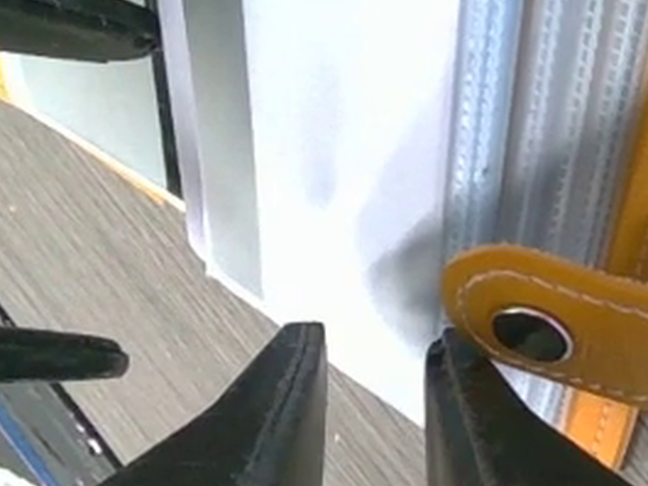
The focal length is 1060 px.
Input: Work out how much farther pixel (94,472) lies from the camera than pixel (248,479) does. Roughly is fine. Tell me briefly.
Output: By about 260 mm.
